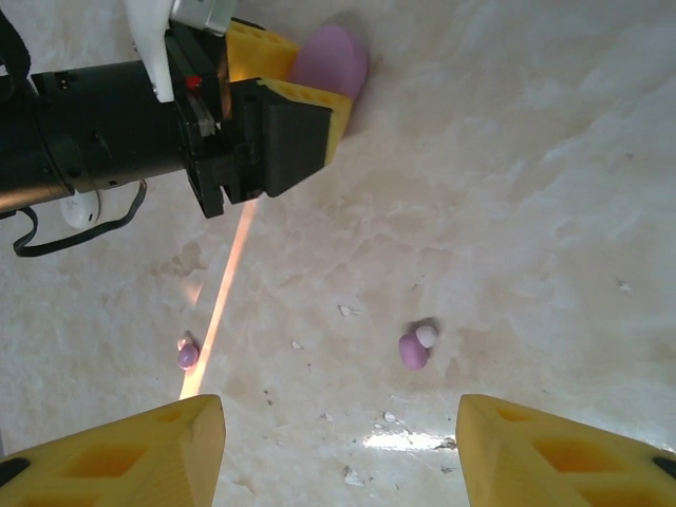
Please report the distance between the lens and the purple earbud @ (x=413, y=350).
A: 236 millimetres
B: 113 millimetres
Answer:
A
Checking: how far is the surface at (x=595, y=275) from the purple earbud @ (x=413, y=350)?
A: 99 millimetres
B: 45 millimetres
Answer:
A
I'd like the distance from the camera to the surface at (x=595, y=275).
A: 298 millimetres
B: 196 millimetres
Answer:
B
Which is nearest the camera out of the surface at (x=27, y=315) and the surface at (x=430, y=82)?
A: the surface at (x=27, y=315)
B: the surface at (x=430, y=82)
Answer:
B
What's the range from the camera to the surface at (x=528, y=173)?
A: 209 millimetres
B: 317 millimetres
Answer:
A
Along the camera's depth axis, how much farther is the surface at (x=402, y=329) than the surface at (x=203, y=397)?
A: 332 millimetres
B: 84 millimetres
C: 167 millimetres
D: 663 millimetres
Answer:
C
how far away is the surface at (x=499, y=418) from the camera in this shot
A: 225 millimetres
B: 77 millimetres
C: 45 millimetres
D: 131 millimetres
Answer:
B
